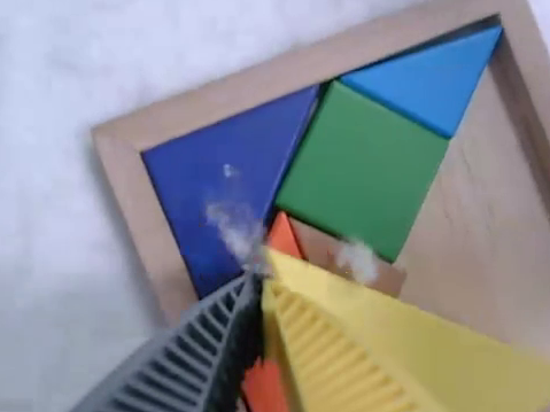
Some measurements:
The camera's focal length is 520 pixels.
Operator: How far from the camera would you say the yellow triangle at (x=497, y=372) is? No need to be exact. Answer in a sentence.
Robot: That's 13 cm.
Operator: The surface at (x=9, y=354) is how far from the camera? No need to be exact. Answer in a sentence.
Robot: Its depth is about 13 cm.
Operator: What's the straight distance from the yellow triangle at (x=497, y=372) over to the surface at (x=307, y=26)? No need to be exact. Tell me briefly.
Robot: Best guess: 10 cm.
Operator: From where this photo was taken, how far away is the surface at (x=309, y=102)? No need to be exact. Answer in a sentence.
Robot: It's roughly 13 cm from the lens.
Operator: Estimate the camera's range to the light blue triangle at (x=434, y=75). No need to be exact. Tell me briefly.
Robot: 13 cm, roughly.
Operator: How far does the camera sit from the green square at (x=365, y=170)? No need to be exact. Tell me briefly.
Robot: Depth: 13 cm.
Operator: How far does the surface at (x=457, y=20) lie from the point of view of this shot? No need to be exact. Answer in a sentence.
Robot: It's roughly 14 cm from the lens.
